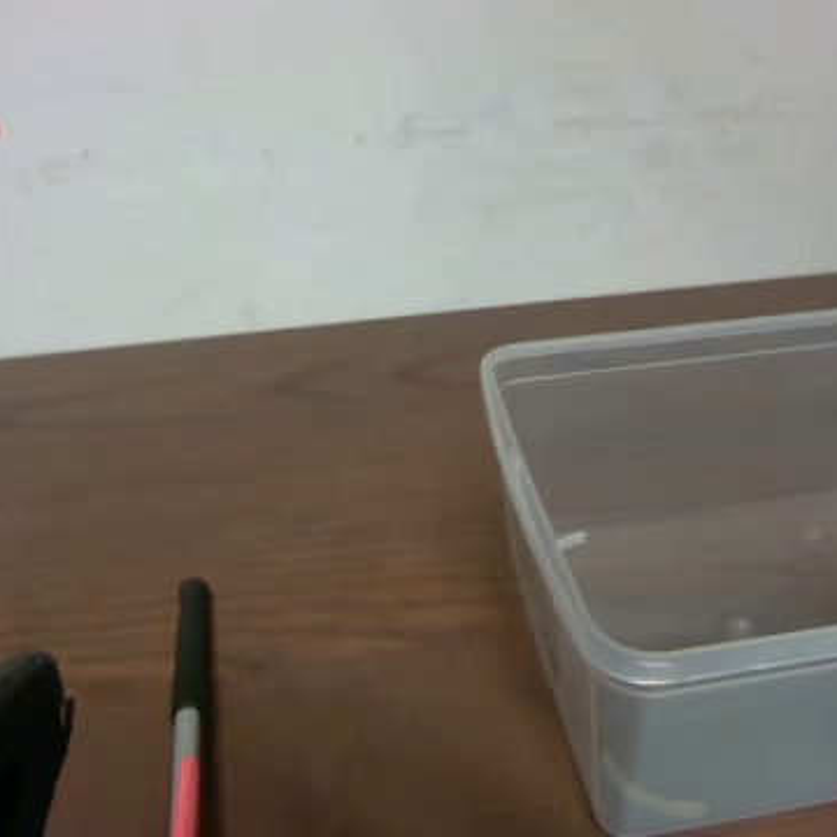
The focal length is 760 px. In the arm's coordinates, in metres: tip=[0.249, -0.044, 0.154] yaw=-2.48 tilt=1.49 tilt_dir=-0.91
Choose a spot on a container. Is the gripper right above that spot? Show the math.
Container: at (812, 487)
Where the gripper would land: below the image
Offset right in the image ≈ 0.174 m
Offset up in the image ≈ 0.265 m
Image right, in the arm's axes = (cos(yaw), sin(yaw)) = (cos(-2.48), sin(-2.48)) = (-0.789, -0.614)
Image up, in the arm's axes = (-sin(yaw), cos(yaw)) = (0.614, -0.789)
Move = offset right · image right + offset up · image up = 0.174 · (-0.789, -0.614) + 0.265 · (0.614, -0.789) = (0.025, -0.316) m
Goal = tip + move = (0.249, -0.044) + (0.025, -0.316) = (0.274, -0.360) m
Distance to move = √(0.025² + (-0.316)²) = 0.317 m
Lined up (within 0.02 m)? 0.317 ≥ 0.02, so no
